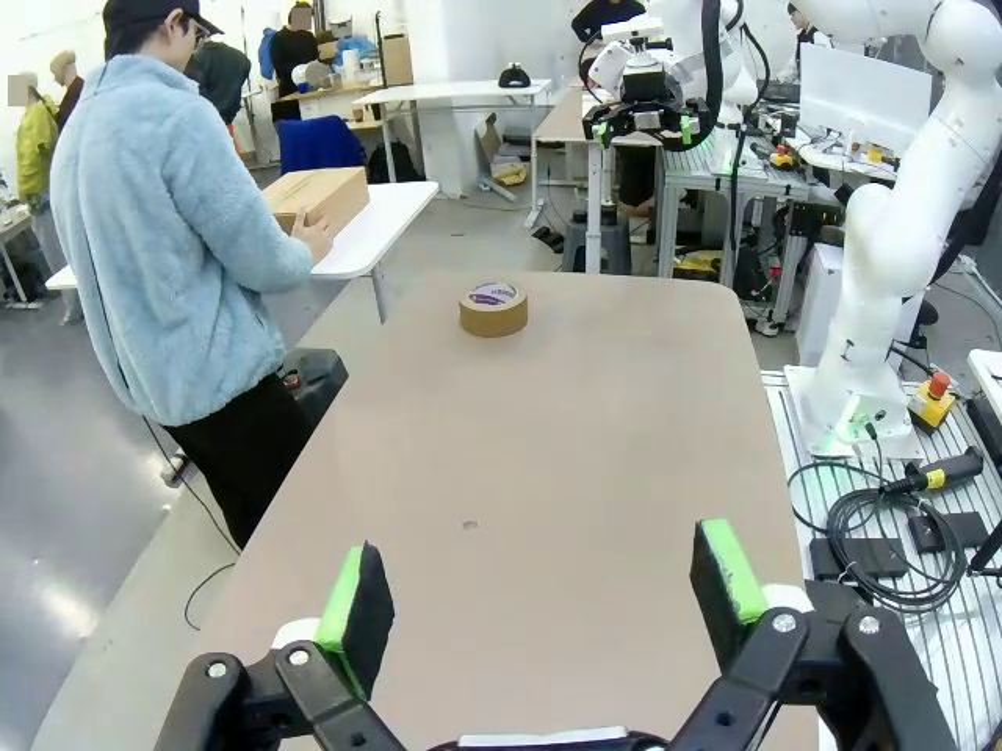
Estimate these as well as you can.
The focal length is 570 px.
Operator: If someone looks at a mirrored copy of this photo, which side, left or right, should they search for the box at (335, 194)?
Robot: right
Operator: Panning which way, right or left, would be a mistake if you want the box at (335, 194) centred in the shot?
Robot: right
